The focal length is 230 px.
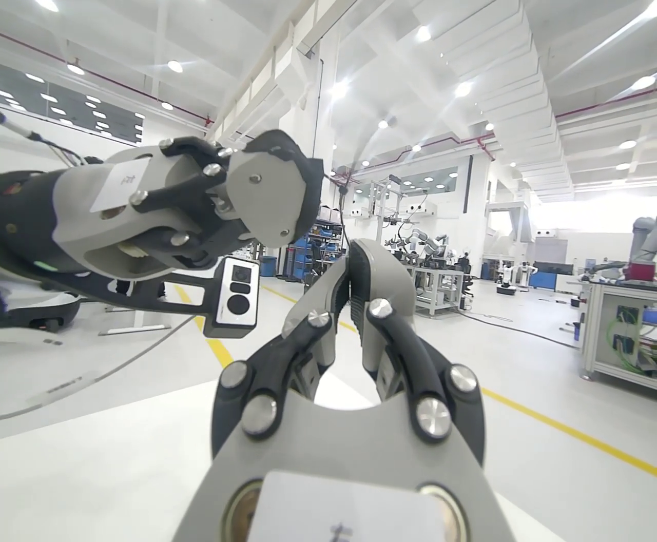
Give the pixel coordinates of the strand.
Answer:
(343,204)

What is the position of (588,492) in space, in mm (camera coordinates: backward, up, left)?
(-1051, -1118, -1127)

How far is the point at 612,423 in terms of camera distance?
1.577 meters

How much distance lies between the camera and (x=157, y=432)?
1.153ft

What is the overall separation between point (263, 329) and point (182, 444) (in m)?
2.424

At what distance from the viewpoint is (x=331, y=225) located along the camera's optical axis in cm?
588.6

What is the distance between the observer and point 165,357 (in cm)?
178.2

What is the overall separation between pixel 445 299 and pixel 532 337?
141.6cm

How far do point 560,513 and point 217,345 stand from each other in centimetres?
237.5

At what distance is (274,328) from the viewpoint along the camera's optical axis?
8.628ft

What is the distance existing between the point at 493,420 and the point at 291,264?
493.8cm

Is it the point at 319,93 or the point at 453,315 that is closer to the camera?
the point at 453,315

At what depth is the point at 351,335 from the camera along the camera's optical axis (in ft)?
9.050

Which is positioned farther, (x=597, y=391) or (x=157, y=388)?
(x=597, y=391)

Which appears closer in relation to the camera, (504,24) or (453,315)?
(453,315)

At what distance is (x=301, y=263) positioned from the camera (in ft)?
18.298

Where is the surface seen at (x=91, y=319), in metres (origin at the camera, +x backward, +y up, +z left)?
(-2.273, -0.653, 2.555)

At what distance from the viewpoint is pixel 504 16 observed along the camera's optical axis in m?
5.097
